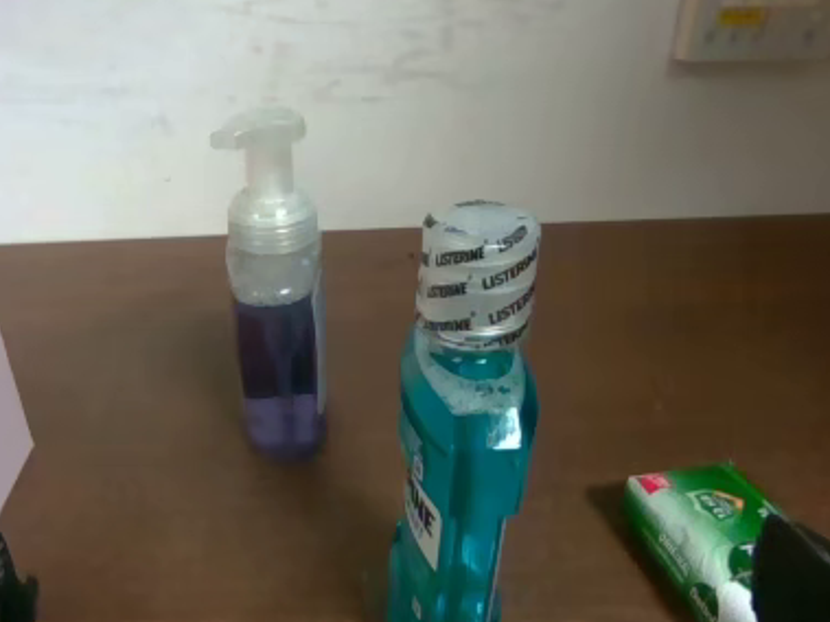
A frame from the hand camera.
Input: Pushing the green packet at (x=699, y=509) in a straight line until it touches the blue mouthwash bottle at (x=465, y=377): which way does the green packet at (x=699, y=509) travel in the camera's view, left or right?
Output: Left.
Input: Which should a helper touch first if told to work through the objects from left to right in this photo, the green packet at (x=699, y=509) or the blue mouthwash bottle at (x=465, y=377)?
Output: The blue mouthwash bottle.
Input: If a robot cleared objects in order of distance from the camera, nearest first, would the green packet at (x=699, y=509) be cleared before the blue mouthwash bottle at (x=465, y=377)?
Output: No.
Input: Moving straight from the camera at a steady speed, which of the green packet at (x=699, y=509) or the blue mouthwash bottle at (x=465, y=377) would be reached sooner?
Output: The blue mouthwash bottle.
